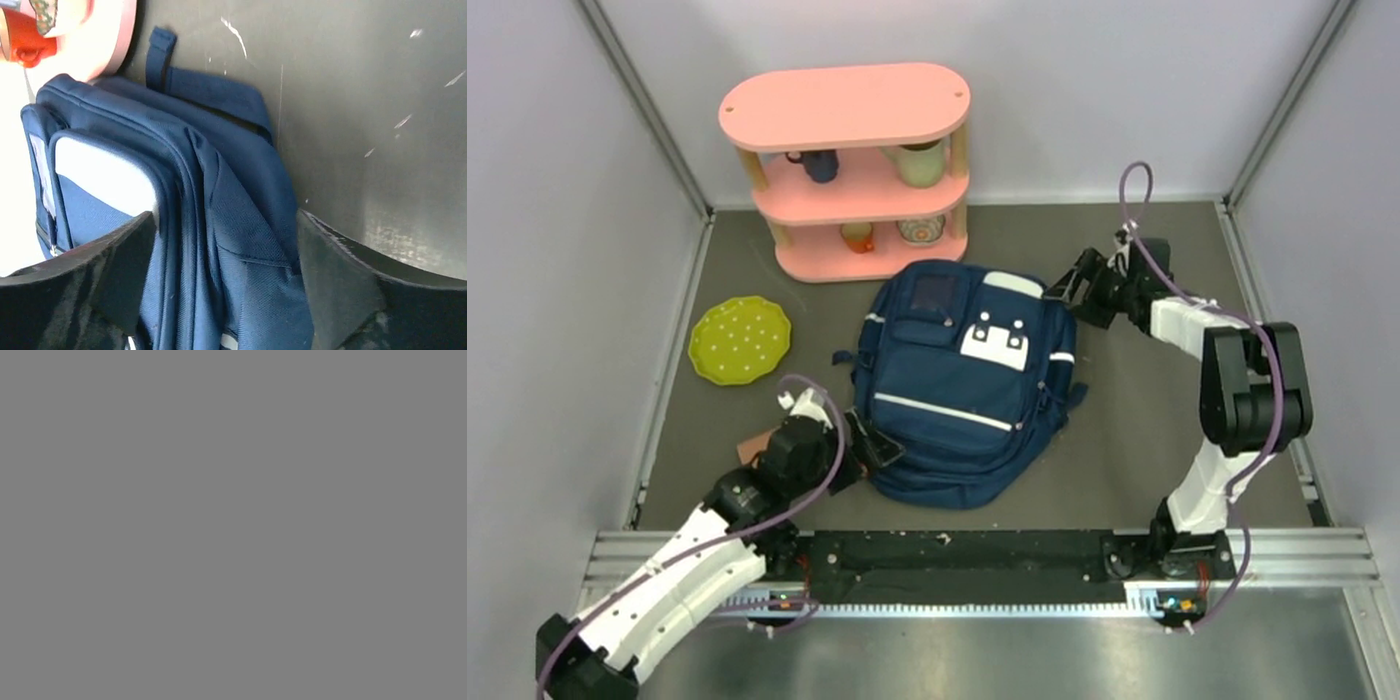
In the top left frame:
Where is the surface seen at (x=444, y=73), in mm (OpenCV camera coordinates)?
(98, -48, 131)

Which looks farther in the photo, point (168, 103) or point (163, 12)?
point (163, 12)

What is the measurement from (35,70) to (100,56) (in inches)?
10.28

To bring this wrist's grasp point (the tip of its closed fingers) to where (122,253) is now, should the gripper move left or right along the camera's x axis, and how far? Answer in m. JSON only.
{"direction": "left", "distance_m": 0.031}

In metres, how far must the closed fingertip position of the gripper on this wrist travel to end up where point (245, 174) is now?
0.027

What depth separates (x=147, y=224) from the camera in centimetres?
12.2

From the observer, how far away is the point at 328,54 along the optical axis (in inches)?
6.56

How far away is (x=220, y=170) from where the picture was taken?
146mm

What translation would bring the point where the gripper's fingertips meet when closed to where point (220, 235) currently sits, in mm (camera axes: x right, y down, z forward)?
(-2, 8, -11)

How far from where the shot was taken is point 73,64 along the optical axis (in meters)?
0.366

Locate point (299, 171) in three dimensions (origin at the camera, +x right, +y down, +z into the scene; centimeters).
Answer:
(4.5, -0.4, 19.3)

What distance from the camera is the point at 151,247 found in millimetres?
95

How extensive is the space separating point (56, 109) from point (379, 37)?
236 millimetres

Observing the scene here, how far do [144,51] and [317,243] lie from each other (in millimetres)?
275

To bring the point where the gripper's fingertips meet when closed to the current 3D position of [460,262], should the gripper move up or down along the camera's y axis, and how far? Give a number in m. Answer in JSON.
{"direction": "down", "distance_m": 0.022}

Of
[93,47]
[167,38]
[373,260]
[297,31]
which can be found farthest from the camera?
[93,47]

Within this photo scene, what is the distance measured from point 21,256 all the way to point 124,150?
77.1cm

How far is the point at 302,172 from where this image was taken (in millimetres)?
192

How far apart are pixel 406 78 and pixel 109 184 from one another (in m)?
0.169

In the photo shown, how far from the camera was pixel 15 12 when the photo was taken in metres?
0.349

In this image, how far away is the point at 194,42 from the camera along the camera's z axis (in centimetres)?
24.2

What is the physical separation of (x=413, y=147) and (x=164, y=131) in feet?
0.427

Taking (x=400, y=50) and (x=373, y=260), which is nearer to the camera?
(x=373, y=260)

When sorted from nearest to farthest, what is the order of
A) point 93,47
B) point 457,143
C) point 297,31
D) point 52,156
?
point 457,143 → point 297,31 → point 52,156 → point 93,47

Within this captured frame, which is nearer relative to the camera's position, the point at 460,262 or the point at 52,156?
the point at 460,262

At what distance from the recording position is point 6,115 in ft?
2.191

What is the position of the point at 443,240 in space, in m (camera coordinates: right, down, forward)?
(0.106, 0.032, 0.143)
